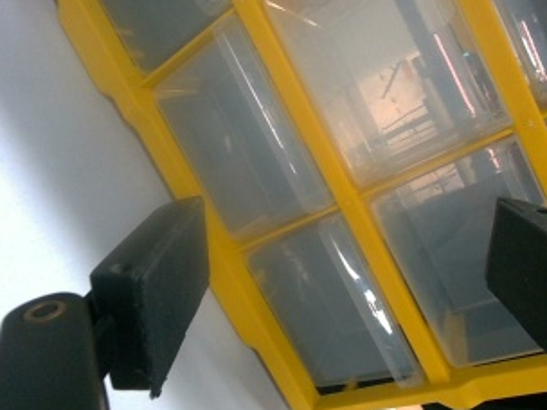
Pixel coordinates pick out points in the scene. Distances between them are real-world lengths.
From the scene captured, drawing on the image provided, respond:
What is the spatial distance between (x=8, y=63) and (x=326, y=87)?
16.9 centimetres

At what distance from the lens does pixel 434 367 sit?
21.9 cm

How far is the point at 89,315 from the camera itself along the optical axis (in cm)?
6.8

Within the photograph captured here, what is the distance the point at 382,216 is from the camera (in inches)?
8.36

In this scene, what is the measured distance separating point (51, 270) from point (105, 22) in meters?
0.153

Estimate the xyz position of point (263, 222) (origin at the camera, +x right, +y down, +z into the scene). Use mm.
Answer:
(-6, 11, 248)

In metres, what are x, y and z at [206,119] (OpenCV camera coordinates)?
(-0.041, -0.053, 0.246)

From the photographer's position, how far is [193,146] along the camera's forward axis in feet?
0.838

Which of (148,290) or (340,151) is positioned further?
(340,151)

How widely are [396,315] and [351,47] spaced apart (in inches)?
5.86

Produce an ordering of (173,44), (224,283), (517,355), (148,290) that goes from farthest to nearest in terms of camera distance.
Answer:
(224,283), (173,44), (517,355), (148,290)

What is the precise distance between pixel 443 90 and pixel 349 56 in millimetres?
49

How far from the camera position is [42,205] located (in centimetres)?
20.6

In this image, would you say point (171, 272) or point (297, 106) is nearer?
point (171, 272)

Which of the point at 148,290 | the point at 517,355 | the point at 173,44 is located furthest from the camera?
the point at 173,44

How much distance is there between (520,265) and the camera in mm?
83

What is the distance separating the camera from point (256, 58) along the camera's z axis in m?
0.210

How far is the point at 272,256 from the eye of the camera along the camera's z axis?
25.5 cm

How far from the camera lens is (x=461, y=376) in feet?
0.700

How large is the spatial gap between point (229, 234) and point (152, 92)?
0.103m

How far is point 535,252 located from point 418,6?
139 millimetres

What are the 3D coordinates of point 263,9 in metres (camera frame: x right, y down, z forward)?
(-0.005, -0.102, 0.203)

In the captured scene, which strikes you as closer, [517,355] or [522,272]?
[522,272]
